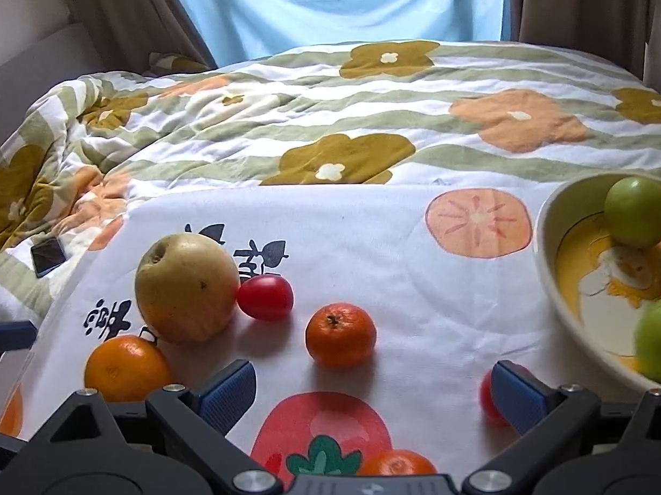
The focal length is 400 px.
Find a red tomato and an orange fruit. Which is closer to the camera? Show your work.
Red tomato: at (264, 297), depth ≈ 24.5 cm
Orange fruit: at (339, 333), depth ≈ 21.4 cm
Depths: 21.4 < 24.5
Closer to the camera: orange fruit
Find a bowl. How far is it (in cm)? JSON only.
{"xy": [570, 241], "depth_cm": 26.3}
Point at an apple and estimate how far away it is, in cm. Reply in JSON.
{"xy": [187, 277], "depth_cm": 22.0}
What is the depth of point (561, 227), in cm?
26.2
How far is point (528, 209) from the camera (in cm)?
30.3
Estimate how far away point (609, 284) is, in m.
0.236
